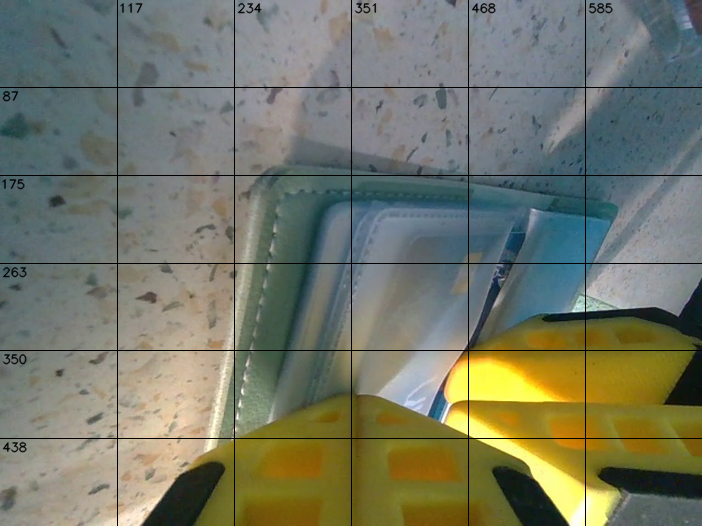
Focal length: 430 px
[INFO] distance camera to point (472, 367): 4.8 inches.
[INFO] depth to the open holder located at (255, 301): 2.9 inches.
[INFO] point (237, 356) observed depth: 3.0 inches.
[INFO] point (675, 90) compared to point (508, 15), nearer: Point (508, 15).
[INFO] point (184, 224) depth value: 2.4 inches.
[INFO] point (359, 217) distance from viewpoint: 2.9 inches.
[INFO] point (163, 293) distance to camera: 2.5 inches.
